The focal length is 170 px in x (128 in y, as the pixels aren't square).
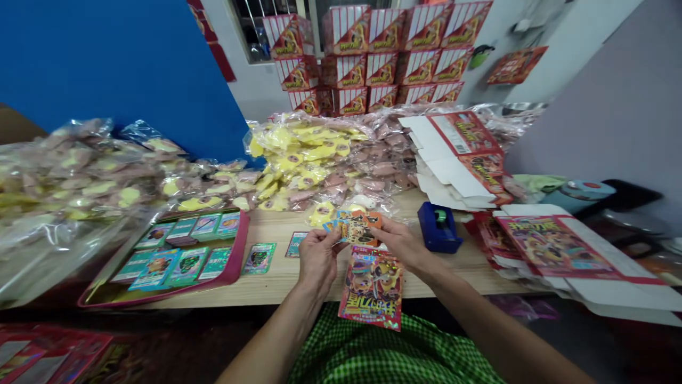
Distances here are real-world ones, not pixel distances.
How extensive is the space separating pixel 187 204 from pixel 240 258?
0.289 m

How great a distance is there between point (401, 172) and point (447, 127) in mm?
215

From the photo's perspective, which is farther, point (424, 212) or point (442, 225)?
point (424, 212)

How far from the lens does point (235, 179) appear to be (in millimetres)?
598

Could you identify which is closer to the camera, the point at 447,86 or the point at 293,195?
the point at 293,195

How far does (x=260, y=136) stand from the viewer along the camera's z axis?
538mm

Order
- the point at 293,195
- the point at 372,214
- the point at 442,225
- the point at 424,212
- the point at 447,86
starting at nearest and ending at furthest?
the point at 372,214 → the point at 442,225 → the point at 424,212 → the point at 293,195 → the point at 447,86

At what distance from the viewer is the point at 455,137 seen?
477 millimetres

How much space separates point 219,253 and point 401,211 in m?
0.492

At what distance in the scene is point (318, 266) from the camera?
10.28 inches

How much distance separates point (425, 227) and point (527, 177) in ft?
1.279

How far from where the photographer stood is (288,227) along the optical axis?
0.490 m

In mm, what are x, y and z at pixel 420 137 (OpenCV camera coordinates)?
(241, -209, 478)

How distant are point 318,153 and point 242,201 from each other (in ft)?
1.112

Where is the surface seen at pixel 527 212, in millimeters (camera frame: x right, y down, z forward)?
(440, 59, 382)

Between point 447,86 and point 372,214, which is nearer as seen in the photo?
point 372,214

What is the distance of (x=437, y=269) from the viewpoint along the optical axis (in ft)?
0.754

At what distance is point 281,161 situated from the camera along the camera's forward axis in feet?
1.909

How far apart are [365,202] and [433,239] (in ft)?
0.705

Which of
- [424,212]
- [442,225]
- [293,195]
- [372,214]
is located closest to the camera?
[372,214]

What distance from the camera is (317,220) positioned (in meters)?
0.481

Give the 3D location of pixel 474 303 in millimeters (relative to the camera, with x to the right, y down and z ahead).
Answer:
(175, 186, 211)

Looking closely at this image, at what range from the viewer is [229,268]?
0.351 metres
